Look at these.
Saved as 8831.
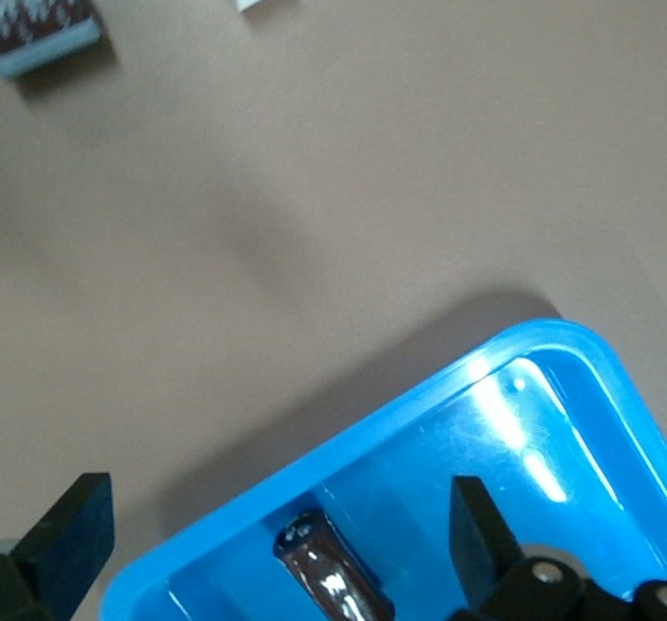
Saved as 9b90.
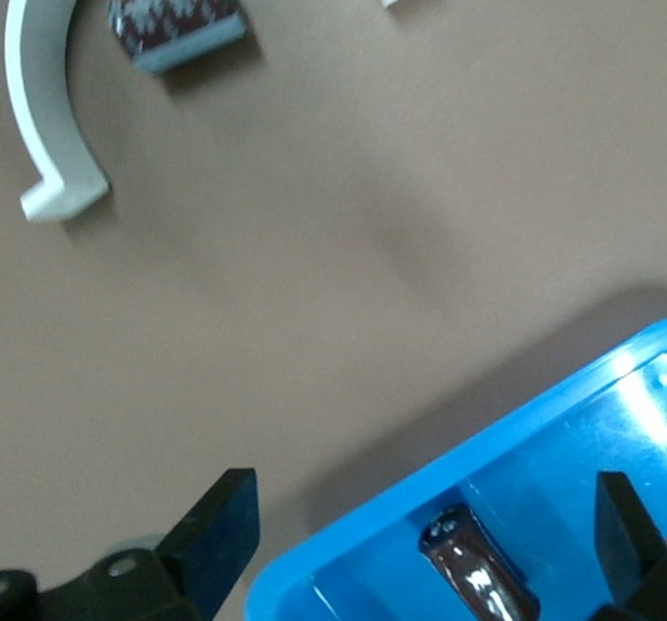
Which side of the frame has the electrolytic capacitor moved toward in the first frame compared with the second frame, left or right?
left
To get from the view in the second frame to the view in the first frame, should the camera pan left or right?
right
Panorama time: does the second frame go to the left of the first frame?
yes
